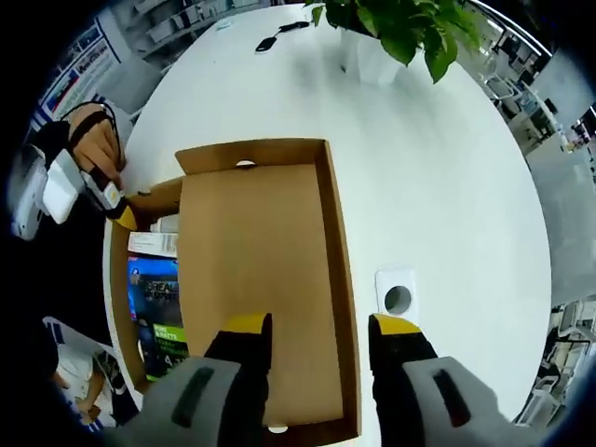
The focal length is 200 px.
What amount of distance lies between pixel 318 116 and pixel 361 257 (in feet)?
0.822

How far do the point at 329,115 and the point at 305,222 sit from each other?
23.4 cm

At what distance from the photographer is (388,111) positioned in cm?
31.9

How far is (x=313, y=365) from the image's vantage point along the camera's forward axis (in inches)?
6.17

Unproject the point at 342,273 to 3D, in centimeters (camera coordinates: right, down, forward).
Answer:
(2.5, 3.7, 15.1)

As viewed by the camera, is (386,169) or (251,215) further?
(386,169)

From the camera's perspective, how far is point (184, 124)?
1.060 feet

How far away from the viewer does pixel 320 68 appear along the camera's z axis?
0.356m

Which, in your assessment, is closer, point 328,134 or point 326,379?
point 326,379

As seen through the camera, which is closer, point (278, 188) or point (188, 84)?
point (278, 188)

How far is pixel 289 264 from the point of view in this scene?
0.178 metres

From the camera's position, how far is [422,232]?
0.260 metres

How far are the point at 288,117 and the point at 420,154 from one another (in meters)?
0.245

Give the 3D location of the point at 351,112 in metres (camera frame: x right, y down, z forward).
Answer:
(0.075, -0.213, 0.316)

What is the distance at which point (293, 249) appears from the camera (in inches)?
7.18

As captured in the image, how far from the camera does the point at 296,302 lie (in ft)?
0.561

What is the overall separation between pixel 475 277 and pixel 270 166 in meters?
0.360

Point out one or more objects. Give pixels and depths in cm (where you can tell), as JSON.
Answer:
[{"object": "potted plant", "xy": [400, 28]}, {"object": "flipped-open lid", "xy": [256, 270], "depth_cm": 17.2}, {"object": "small white socket block", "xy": [398, 296], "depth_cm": 23.9}]
